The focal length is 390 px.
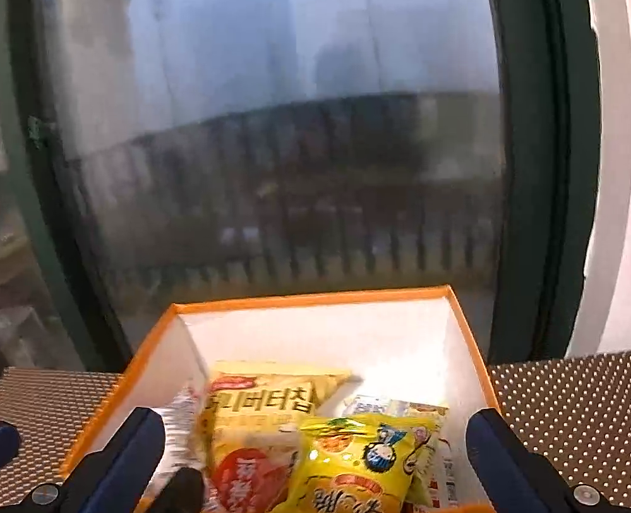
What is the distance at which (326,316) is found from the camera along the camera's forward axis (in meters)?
0.406

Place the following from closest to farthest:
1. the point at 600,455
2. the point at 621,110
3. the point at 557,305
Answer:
the point at 600,455 → the point at 621,110 → the point at 557,305

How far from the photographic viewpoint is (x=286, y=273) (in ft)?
2.159

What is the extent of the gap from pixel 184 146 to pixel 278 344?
36.0cm

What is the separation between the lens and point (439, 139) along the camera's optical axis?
1.765ft

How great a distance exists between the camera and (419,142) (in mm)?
545

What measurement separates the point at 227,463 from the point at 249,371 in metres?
0.125

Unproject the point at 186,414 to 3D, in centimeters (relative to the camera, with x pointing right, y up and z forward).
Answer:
(-10.9, -13.0, 29.2)

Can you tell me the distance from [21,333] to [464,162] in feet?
3.631

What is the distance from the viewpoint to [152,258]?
2.214 ft

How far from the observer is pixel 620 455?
261mm

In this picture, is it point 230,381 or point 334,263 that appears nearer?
point 230,381

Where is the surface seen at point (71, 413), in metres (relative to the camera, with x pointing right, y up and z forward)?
(-0.344, -0.208, 0.433)

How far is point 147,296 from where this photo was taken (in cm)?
71.3

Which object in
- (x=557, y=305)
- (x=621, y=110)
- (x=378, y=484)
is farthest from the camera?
(x=557, y=305)

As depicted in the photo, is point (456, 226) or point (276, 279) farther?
point (276, 279)

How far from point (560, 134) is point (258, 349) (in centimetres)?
50.0

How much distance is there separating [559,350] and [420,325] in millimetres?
354

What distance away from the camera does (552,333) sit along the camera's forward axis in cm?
54.7

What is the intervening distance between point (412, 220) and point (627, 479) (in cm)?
46.9

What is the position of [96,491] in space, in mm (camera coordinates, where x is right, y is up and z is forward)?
(-50, -51, 65)

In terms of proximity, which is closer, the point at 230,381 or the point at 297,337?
the point at 230,381

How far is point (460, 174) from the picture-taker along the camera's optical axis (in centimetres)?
55.4
